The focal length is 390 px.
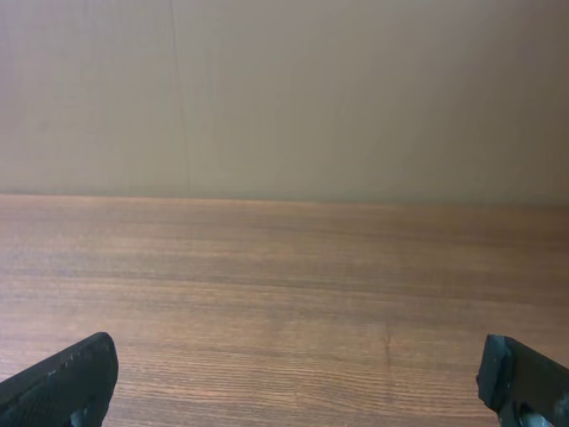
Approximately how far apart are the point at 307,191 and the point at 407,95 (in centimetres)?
21.6

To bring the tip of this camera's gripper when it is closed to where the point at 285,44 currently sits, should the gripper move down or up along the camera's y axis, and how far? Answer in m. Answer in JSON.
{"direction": "up", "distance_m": 0.278}

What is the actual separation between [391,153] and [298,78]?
186mm

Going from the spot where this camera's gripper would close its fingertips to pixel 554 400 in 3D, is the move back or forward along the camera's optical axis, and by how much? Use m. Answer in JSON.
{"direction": "back", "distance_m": 0.027}

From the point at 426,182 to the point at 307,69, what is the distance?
0.259 m

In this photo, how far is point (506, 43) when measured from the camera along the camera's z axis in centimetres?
51.7

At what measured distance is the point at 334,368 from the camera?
1.056 ft

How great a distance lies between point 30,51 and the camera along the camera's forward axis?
1.948ft

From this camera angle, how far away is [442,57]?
535 millimetres

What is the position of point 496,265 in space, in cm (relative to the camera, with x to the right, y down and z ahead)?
(25.7, 6.3, 45.1)

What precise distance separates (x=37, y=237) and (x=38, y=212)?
0.297 ft

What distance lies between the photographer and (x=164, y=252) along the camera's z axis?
1.643ft

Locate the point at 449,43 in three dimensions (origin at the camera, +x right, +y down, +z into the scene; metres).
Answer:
(0.234, -0.240, 0.527)

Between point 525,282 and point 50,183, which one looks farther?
point 50,183

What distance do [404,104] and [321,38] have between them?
0.156m

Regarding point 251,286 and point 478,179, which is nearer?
point 251,286

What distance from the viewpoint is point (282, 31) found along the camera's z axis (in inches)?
21.46

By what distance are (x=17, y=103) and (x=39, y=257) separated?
29.3cm

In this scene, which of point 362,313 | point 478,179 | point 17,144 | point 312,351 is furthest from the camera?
point 17,144

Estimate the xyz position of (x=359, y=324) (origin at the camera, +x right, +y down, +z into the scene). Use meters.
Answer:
(0.073, 0.107, 0.368)

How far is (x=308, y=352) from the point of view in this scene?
33.9 cm

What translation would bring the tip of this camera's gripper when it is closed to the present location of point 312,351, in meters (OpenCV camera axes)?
(0.020, 0.088, 0.244)

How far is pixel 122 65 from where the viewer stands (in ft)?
1.932

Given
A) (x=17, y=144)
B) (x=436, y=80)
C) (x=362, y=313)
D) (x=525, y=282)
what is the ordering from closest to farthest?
(x=362, y=313) → (x=525, y=282) → (x=436, y=80) → (x=17, y=144)

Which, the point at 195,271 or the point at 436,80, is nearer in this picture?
the point at 195,271

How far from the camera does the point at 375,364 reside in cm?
32.4

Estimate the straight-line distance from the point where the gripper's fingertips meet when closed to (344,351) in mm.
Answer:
263
